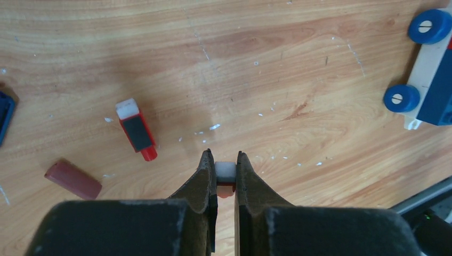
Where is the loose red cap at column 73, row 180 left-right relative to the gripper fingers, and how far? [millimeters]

Looks like 94mm left.

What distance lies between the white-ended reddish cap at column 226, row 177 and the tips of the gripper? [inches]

I estimate 1.6in.

